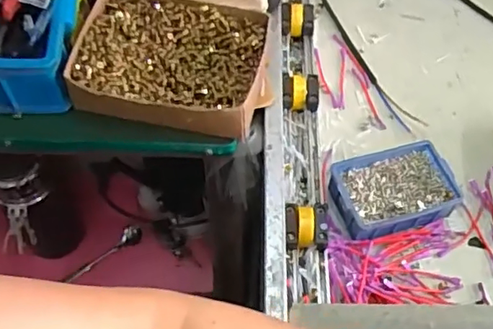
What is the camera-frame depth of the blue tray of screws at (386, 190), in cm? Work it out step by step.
Edges: (334, 205), (453, 175)
Physical span across the line of sight ≈ 15.8 cm
Span in pixels = √((453 − 334)² + (205 − 175)²) = 123 px
Focal length ≈ 540 px
Depth = focal length × physical span / span in pixels = 540 × 15.8 / 123 = 69.4 cm
